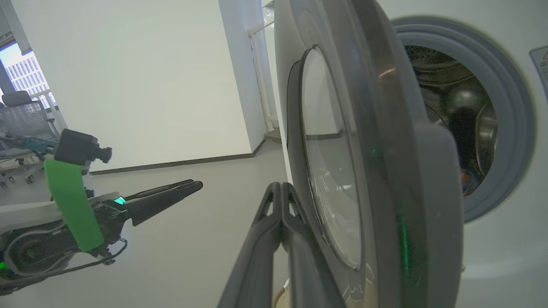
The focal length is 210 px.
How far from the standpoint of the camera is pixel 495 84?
0.216m

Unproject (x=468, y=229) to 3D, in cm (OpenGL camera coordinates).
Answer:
(28.1, -11.0, -28.6)

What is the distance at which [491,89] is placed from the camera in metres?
0.221

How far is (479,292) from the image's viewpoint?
0.276m

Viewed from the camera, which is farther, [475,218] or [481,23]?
[475,218]

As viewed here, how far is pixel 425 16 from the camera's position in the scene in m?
0.247

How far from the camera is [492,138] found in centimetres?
24.1

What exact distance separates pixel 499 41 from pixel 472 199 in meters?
0.196

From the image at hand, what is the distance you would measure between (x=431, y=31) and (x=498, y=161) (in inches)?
7.01

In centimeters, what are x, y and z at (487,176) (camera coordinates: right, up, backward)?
(26.9, -2.9, -24.8)

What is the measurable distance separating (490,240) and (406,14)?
0.322 metres

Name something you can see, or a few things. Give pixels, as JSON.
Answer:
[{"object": "office chair", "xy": [21, 115]}]

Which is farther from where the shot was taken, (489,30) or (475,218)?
(475,218)

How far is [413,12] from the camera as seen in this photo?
10.00 inches

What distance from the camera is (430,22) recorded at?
245 mm

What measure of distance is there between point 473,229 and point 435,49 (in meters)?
0.254

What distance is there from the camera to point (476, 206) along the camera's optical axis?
267mm
